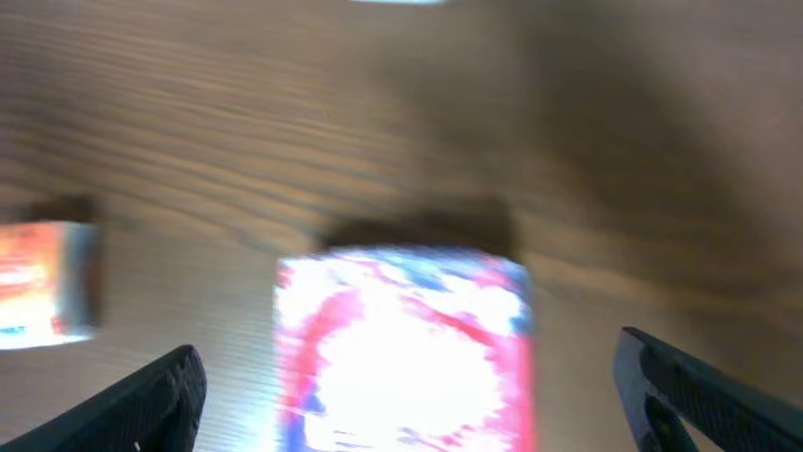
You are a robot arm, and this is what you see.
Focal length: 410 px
In camera coordinates, the pink-and-purple packet located at <405, 322> has a depth of 0.206 m.
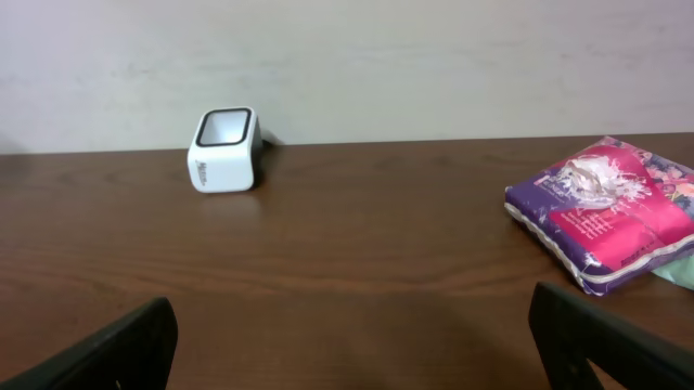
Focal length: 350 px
In camera coordinates, the pink-and-purple packet located at <605, 205> has a depth of 0.294 m.
